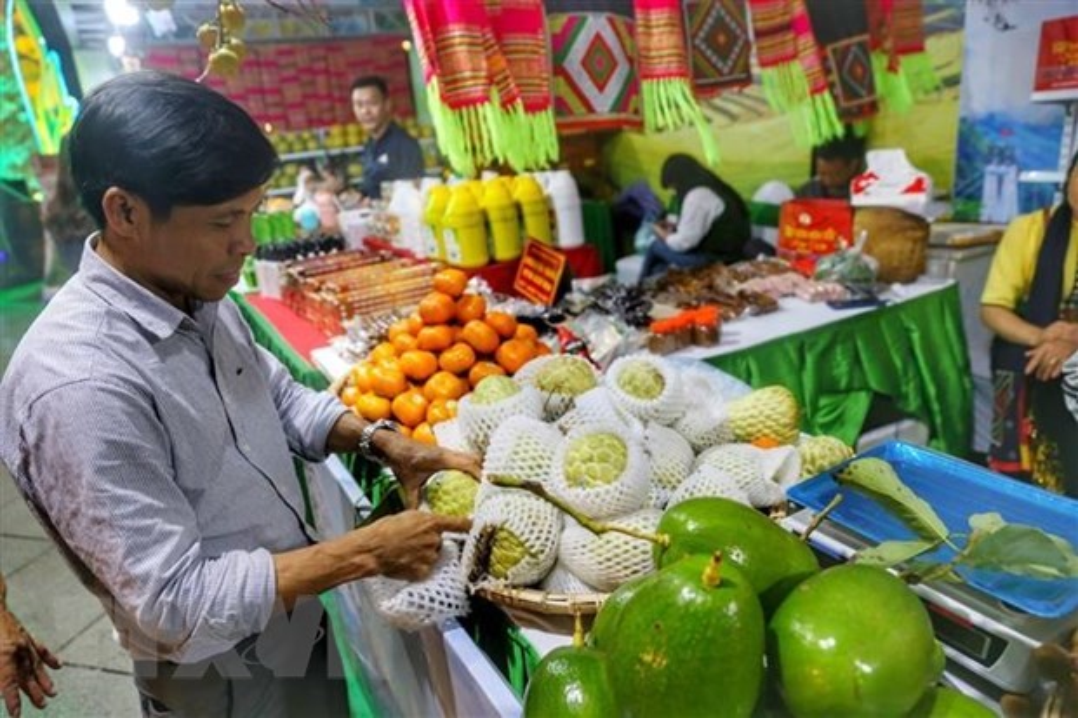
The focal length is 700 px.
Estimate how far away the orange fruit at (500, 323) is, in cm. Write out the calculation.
Endpoints: (489, 312), (512, 336)
Actual size ≈ 9.8 cm
Size in the image = √((512 - 489)² + (336 - 312)²) = 33 px
Depth = focal length · actual size / size in the image = 700 · 9.8 / 33 = 207.9 cm
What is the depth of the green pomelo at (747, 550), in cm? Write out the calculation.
Endpoints: (663, 513), (805, 579)
Actual size ≈ 17.4 cm
Size in the image = √((805 - 663)² + (579 - 513)²) = 157 px
Depth = focal length · actual size / size in the image = 700 · 17.4 / 157 = 77.6 cm
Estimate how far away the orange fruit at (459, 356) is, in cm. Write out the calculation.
Endpoints: (441, 369), (473, 349)
Actual size ≈ 10.4 cm
Size in the image = √((473 - 441)² + (369 - 349)²) = 38 px
Depth = focal length · actual size / size in the image = 700 · 10.4 / 38 = 191.6 cm
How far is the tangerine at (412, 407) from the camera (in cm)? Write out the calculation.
Endpoints: (394, 418), (426, 397)
Actual size ≈ 10.1 cm
Size in the image = √((426 - 394)² + (418 - 397)²) = 38 px
Depth = focal length · actual size / size in the image = 700 · 10.1 / 38 = 186.1 cm
